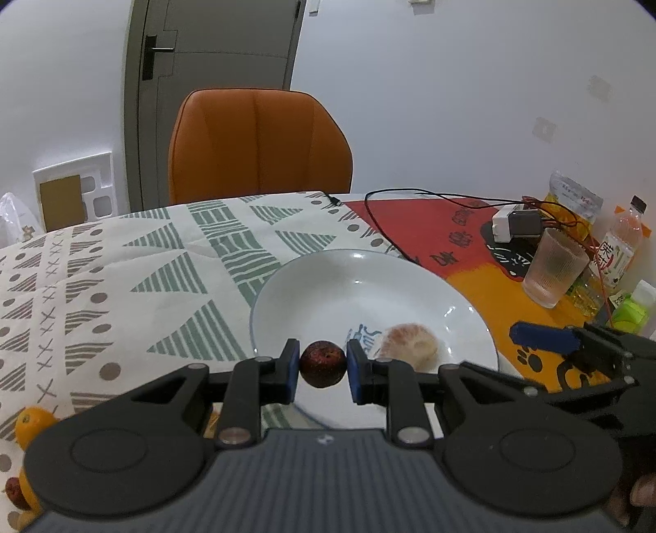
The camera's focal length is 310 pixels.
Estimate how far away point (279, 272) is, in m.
0.267
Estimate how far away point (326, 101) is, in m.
1.272
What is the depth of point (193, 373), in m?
0.088
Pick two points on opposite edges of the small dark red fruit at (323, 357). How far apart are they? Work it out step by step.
Physical size ≈ 2.2 cm
Edge pixels: (323, 340), (323, 388)
Size in pixels = 388 − 340 = 48 px
